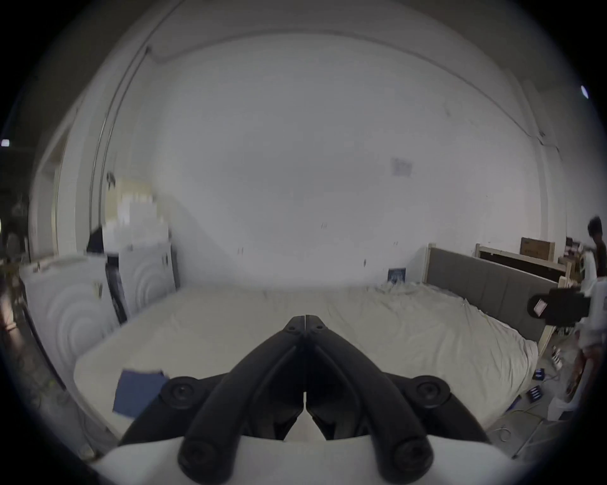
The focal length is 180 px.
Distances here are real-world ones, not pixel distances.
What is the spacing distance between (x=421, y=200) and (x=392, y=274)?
698mm

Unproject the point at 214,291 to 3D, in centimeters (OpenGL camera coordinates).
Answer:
(-63.8, -35.1, -116.4)

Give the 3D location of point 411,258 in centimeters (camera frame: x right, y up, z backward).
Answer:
(93.3, -13.5, -137.8)

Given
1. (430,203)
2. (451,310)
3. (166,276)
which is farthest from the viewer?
(430,203)

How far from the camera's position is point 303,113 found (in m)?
1.222

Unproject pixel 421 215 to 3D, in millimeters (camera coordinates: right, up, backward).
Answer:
(1026, 243, -1336)

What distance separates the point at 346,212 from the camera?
132.9 cm

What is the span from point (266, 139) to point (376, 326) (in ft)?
4.815

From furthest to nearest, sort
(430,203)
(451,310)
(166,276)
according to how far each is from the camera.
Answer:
(430,203), (166,276), (451,310)

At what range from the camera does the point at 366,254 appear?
4.485 feet

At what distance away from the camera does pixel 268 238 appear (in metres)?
1.345

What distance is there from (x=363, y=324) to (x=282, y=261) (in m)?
0.768

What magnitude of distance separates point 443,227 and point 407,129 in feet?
3.150

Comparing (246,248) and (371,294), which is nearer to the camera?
(371,294)

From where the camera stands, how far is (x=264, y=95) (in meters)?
1.189

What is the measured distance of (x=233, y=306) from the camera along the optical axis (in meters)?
0.972

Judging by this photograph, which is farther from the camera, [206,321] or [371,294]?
[371,294]

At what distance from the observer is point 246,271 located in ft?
4.495

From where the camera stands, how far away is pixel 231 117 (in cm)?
121.4

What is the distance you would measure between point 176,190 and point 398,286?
201.4cm

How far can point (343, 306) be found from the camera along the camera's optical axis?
1006 mm

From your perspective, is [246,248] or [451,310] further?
[246,248]

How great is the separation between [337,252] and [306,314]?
59.5 centimetres
